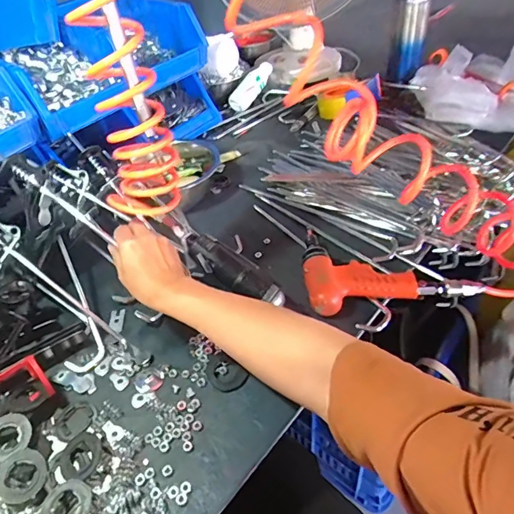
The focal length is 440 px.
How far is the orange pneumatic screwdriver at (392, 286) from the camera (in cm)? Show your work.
Edges: (307, 237), (484, 292)
Real span across the view: about 26.2 cm
Span in pixels = sqrt((484 - 307)^2 + (292 - 237)^2) = 185 px
Distance from the camera = focal length * real span / span in pixels = 440 * 26.2 / 185 = 62.3 cm
